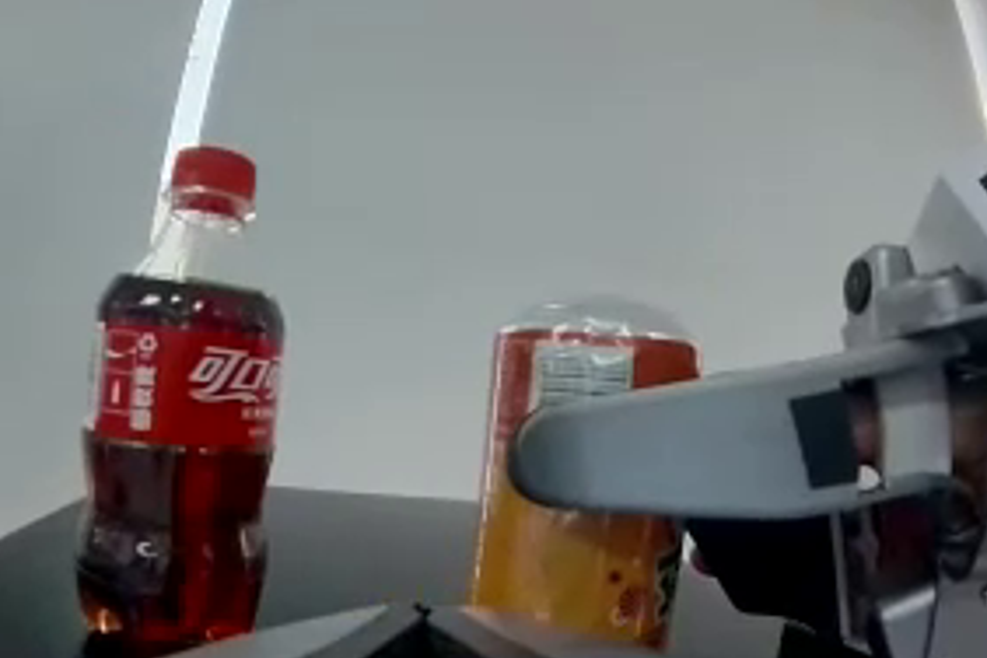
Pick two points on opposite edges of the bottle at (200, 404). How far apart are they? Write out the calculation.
Real span ≈ 5.2 cm
Edges: (95, 396), (273, 410)
Span in the image = sqrt((273 - 95)^2 + (410 - 396)^2) = 179 px
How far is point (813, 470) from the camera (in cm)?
9.2
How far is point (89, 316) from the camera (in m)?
0.612
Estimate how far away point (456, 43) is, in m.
0.698
